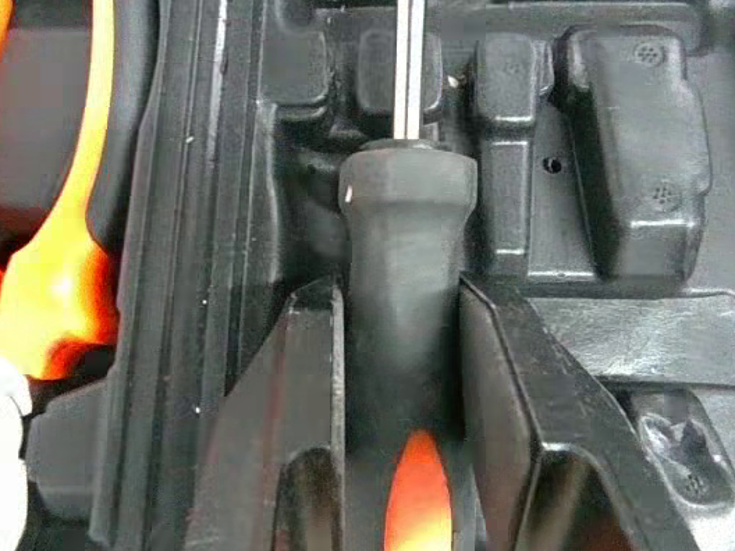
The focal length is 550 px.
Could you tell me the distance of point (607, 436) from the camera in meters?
0.075

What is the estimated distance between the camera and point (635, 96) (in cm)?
10.2

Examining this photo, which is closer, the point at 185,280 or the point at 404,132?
the point at 185,280

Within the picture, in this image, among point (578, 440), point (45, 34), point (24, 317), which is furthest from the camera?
point (45, 34)

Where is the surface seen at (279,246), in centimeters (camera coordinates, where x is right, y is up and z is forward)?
(-1.6, 0.5, 9.8)

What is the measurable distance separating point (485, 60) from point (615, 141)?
28mm

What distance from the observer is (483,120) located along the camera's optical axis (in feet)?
0.336

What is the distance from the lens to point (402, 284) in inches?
4.09

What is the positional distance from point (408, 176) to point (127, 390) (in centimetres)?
6.5

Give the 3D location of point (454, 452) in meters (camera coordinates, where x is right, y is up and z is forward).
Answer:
(0.015, -0.030, 0.095)

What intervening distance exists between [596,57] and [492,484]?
0.262 feet

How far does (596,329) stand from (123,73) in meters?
0.103

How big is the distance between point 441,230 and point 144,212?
0.183 feet

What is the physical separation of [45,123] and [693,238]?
0.125 metres

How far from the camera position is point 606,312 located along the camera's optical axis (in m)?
0.108

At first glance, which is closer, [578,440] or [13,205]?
[578,440]

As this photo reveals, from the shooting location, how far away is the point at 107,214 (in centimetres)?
9.9

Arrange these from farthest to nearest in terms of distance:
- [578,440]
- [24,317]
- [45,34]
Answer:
1. [45,34]
2. [24,317]
3. [578,440]

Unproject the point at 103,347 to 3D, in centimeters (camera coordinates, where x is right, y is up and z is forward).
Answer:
(-4.8, -1.3, 9.9)

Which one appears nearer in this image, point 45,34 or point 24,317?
point 24,317

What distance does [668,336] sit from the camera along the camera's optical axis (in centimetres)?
10.9

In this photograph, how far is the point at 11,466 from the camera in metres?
0.090

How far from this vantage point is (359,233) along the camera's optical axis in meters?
0.110
